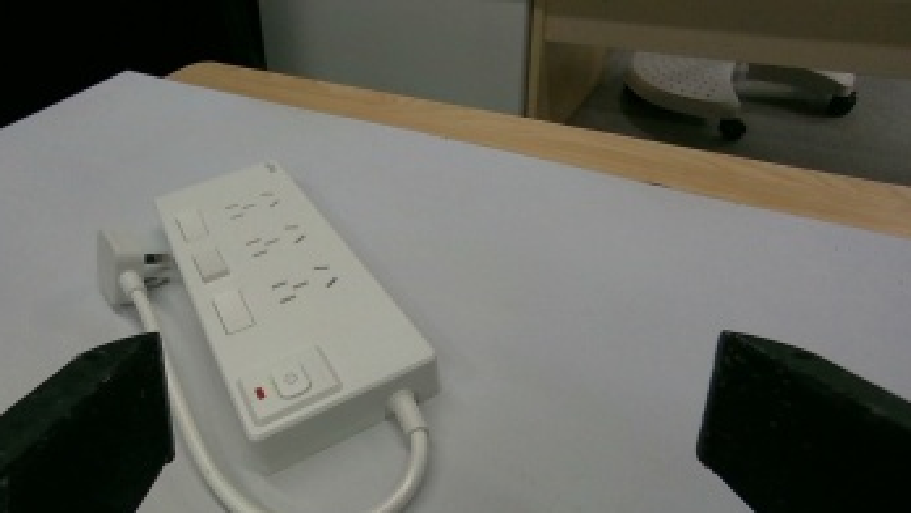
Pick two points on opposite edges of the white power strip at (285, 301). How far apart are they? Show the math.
Physical size ≈ 8.3 cm
Edge pixels: (207, 338), (361, 266)
Size in the image = sqrt((361 - 207)^2 + (338 - 266)^2) = 170 px
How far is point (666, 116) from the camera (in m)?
1.661
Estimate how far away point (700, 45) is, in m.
1.216
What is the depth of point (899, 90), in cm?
163.2
